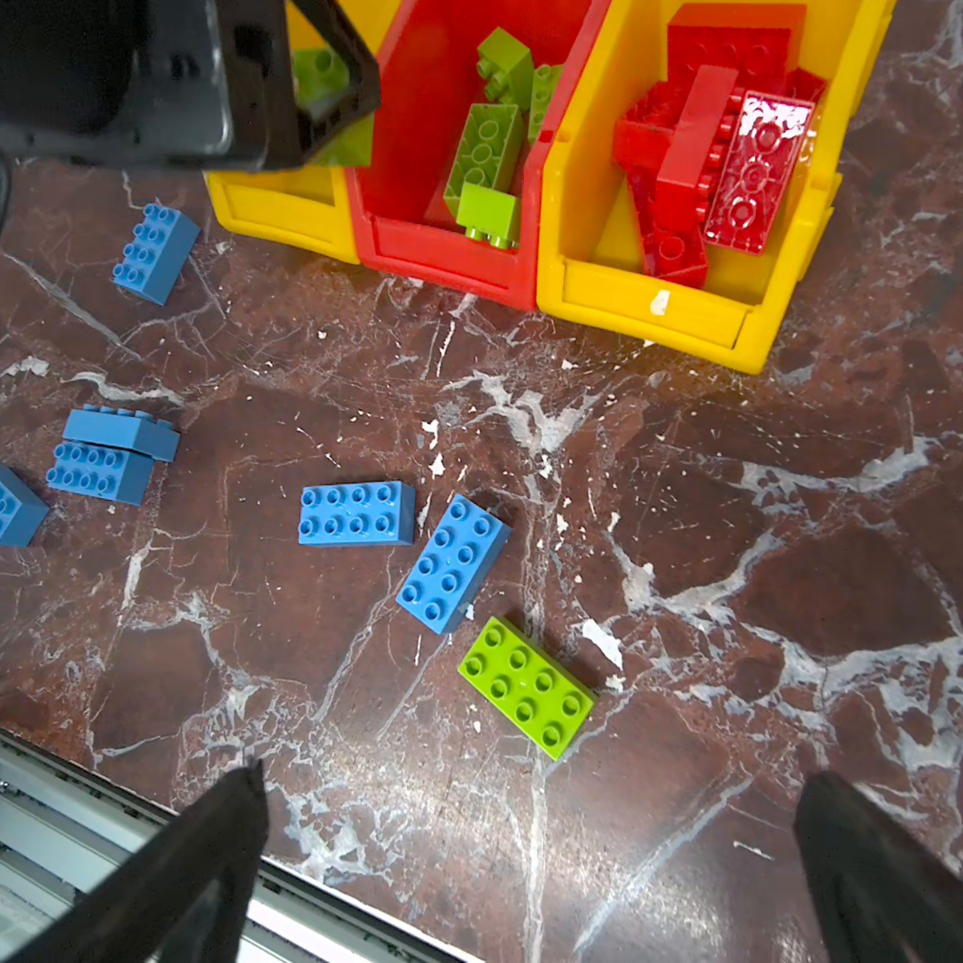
In this picture, the small green brick seen at (x=525, y=684) is positioned, with respect to the yellow bin seen at (x=717, y=323), to the left.
Sliding the small green brick seen at (x=525, y=684) over to the yellow bin seen at (x=717, y=323) would move it in the image in this vertical direction: up.
